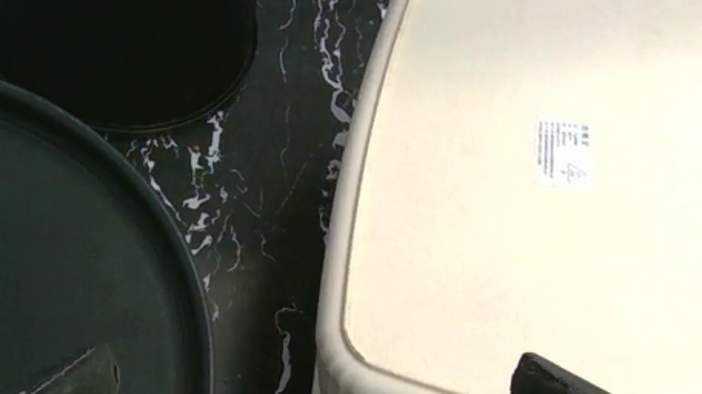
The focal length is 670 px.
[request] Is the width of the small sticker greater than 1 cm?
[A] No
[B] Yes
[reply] B
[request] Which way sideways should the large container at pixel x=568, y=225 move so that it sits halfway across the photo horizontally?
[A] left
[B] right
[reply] A
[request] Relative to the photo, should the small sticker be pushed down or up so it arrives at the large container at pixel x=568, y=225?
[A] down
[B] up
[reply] A
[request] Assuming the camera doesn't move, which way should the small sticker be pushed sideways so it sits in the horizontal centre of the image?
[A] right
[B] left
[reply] B
